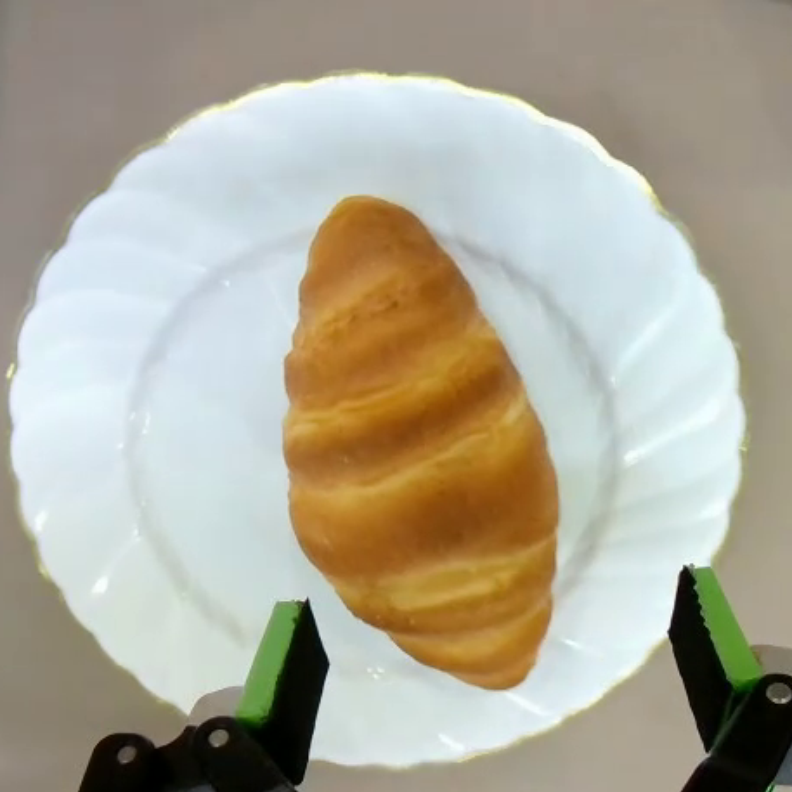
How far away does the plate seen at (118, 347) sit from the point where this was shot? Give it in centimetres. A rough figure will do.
Approximately 15 centimetres.

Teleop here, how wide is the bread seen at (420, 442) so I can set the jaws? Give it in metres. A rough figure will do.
That'd be about 0.06 metres.

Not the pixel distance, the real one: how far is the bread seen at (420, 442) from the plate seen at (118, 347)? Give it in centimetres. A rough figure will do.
That's roughly 9 centimetres.

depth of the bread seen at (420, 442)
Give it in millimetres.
That's 137 millimetres.

